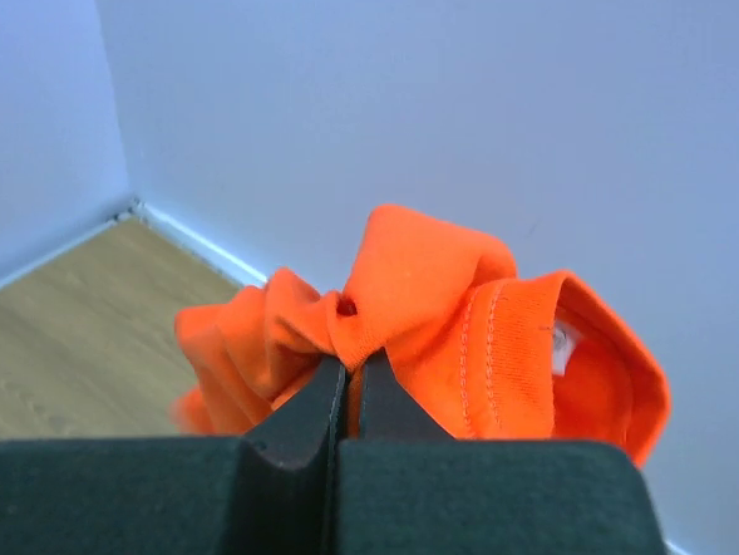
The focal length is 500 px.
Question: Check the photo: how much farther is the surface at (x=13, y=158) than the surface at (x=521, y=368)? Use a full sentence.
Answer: The range offset of the surface at (x=13, y=158) beyond the surface at (x=521, y=368) is 54.2 centimetres.

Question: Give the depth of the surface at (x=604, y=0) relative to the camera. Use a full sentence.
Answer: Looking through the camera, the surface at (x=604, y=0) is about 37.6 centimetres away.

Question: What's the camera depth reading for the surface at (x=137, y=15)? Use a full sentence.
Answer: The distance from the camera to the surface at (x=137, y=15) is 66.0 centimetres.

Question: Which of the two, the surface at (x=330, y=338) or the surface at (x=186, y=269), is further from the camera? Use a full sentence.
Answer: Between the surface at (x=330, y=338) and the surface at (x=186, y=269), the one lying at greater depth is the surface at (x=186, y=269).

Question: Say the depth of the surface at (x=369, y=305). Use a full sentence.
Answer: The estimated depth of the surface at (x=369, y=305) from the camera is 13.3 centimetres.

